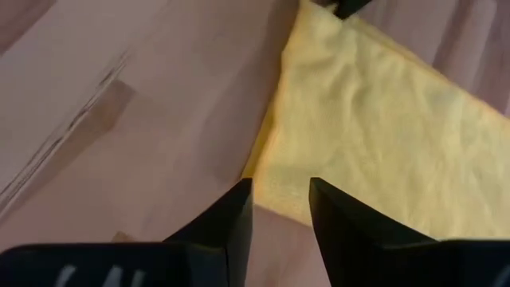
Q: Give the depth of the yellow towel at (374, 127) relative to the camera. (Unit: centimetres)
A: The camera is 18 cm from the yellow towel.
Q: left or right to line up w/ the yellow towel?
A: The answer is right.
